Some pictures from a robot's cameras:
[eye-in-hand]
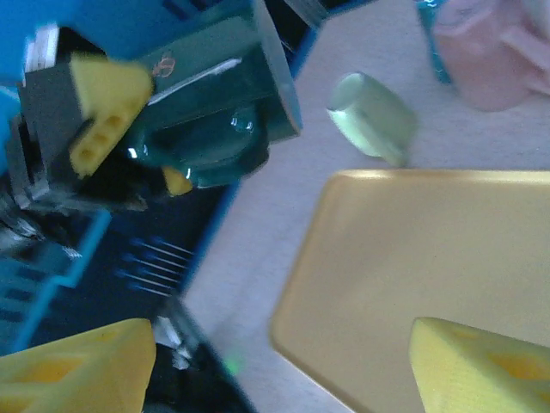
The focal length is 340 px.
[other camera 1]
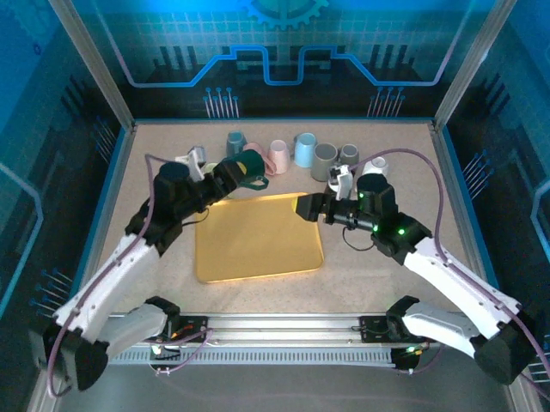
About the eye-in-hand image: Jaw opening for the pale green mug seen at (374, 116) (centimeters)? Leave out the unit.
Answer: 7.9
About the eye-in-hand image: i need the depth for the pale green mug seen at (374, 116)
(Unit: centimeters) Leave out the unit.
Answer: 39.6
